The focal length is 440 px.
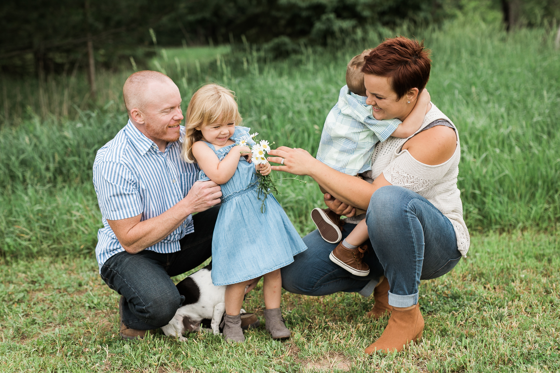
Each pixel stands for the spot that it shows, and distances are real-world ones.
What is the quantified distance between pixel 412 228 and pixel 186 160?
133 centimetres

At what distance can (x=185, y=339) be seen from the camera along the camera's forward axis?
2613 mm

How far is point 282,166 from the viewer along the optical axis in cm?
241

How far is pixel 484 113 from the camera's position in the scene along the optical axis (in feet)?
17.8

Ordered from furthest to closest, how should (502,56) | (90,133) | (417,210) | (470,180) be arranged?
(502,56) → (90,133) → (470,180) → (417,210)

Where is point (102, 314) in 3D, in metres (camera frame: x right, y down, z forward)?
(-1.25, 0.90, 3.12)

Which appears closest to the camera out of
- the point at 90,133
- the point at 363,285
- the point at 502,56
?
the point at 363,285

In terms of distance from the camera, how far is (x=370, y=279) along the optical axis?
2818 mm

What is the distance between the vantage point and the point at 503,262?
11.4 feet

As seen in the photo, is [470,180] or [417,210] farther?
[470,180]

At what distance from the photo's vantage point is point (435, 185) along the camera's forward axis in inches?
97.3

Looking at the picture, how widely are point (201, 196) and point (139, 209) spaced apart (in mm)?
369

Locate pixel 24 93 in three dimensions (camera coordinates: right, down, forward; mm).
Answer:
(-5691, -2079, 9875)

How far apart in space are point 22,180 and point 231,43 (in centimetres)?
600

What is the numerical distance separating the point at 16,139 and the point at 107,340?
11.9ft

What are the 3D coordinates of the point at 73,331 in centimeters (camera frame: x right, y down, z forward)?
(-132, 92, 283)

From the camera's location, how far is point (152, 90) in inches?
99.7

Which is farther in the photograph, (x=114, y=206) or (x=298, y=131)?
(x=298, y=131)

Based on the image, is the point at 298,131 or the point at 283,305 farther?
the point at 298,131

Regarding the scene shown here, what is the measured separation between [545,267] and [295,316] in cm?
198

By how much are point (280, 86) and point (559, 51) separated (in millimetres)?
4709

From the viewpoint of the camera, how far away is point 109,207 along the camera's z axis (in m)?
2.45

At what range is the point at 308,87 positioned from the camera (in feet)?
20.5
